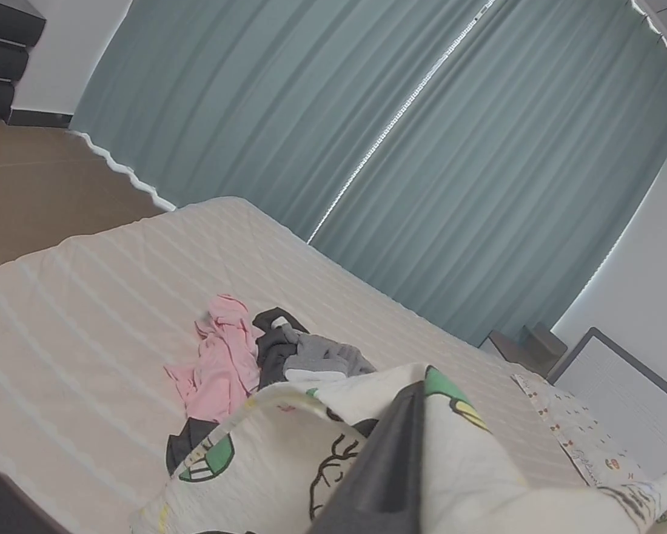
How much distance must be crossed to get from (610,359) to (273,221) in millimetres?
1834

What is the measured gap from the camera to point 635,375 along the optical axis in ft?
3.377

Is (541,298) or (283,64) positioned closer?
(283,64)

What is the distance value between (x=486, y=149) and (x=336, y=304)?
45.01 inches

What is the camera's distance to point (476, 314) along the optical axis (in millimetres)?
1785

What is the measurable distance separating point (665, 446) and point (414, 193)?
1.702 meters

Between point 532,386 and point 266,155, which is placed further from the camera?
point 266,155

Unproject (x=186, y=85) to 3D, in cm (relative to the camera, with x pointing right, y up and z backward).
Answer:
(-84.3, 91.9, -151.9)

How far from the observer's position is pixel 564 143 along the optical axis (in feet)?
4.508

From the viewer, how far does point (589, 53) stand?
116.3cm

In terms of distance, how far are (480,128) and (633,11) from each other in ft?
4.962

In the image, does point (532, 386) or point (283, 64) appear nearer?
point (532, 386)

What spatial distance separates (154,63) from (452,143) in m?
1.716

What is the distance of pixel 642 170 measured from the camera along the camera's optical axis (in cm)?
133.7

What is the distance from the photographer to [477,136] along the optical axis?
1.439m

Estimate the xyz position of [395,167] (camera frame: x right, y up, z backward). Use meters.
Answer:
(0.306, 0.510, -1.546)

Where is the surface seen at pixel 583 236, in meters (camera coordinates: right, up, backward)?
(1.540, 0.157, -1.549)

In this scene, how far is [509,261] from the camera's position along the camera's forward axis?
5.424 feet

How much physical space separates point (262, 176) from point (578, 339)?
2044 millimetres

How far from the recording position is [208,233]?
0.978 meters

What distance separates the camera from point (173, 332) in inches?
23.12
